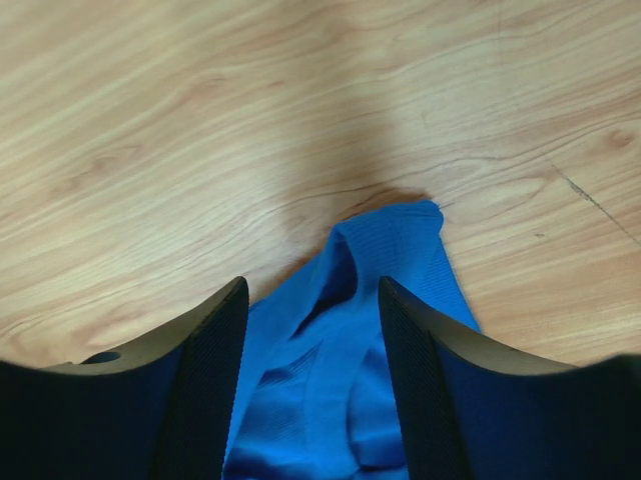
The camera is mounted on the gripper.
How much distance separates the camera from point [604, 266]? 0.18 meters.
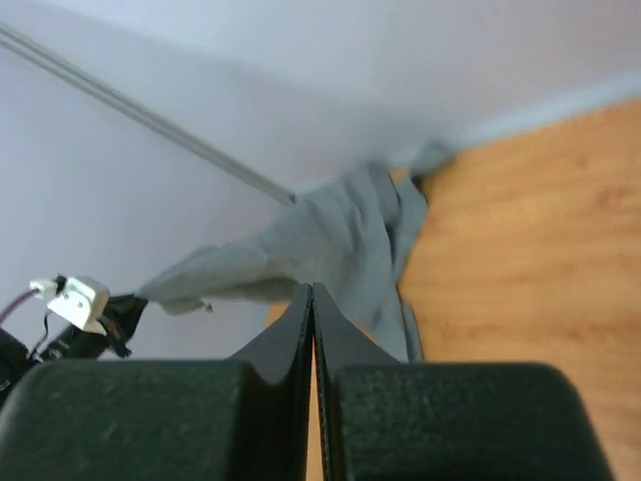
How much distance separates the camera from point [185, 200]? 0.96 meters.
